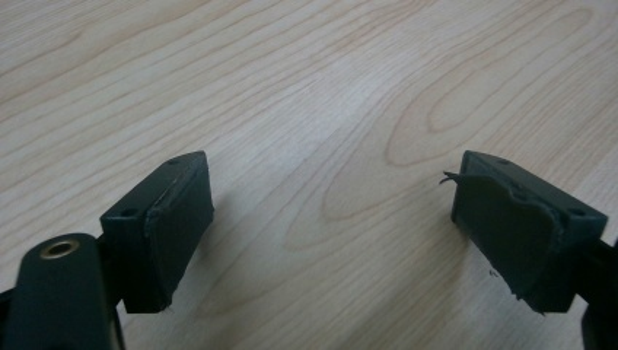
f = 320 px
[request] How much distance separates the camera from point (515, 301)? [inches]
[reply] 3.6
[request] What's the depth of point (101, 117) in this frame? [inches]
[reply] 4.7
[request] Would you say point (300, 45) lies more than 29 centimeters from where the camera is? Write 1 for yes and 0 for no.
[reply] 0
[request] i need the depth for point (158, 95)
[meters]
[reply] 0.124
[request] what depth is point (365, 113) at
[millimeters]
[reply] 119
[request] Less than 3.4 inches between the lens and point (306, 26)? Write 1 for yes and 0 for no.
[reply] 0
